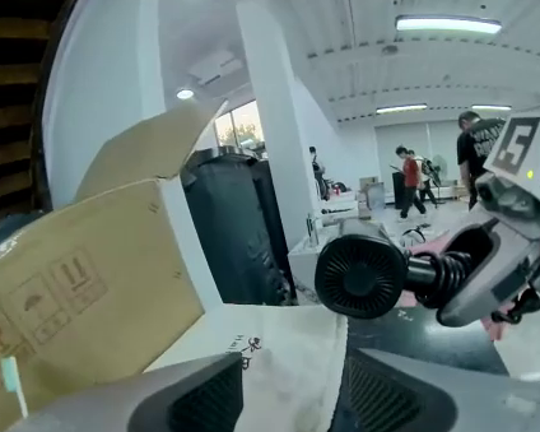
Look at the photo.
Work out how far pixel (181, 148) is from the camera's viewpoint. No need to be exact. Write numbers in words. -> Fourteen inches
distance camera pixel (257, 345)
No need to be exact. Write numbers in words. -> Nine inches
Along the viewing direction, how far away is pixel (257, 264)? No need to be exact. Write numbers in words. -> Thirty-eight inches
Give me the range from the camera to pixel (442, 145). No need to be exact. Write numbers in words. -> One hundred thirty-seven inches
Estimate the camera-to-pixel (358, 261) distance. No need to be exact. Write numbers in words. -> Five inches
